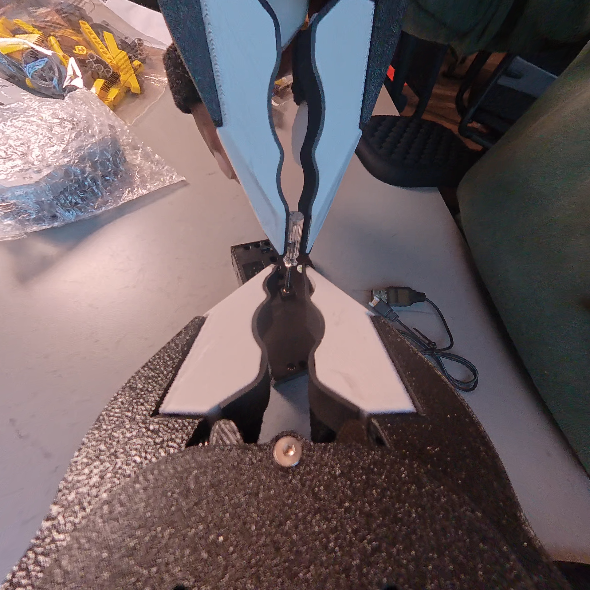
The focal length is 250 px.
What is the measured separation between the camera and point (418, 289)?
0.744ft

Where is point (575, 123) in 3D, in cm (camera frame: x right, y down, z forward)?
(20.3, -12.4, 17.9)

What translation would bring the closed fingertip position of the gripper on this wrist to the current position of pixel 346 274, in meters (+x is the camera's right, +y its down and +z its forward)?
(0.046, -0.004, 0.070)

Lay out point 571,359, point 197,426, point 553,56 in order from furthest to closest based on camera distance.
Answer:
point 553,56 → point 571,359 → point 197,426

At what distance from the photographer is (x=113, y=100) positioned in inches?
10.93

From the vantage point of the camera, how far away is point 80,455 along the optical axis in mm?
56

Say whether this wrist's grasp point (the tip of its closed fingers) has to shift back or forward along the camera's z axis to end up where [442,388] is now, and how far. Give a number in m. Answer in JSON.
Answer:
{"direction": "back", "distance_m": 0.083}

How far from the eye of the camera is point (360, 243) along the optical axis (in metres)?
0.243

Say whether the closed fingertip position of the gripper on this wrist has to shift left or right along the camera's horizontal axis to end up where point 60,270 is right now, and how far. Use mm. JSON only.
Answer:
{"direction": "left", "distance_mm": 172}

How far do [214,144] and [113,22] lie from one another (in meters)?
0.372

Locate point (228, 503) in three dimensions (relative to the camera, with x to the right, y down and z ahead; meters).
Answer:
(-0.012, 0.038, 0.045)

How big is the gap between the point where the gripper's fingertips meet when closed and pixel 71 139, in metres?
0.207

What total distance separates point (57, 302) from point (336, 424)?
0.668 feet

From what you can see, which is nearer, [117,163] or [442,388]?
[442,388]

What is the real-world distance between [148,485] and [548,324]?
0.828 feet

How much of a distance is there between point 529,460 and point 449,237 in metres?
0.201

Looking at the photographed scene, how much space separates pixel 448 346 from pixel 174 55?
24.8cm

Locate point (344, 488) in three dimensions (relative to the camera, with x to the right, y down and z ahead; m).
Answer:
(0.009, 0.037, 0.047)

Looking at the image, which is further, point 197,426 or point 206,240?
point 206,240

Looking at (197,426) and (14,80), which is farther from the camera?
(14,80)

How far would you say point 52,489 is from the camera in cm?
12.6

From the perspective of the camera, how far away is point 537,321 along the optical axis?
187mm

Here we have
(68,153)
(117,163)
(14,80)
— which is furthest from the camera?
(14,80)

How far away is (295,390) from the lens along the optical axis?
0.552 feet

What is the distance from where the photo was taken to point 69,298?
0.173 m

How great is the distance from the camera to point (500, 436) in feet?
0.572

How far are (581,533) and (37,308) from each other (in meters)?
0.378
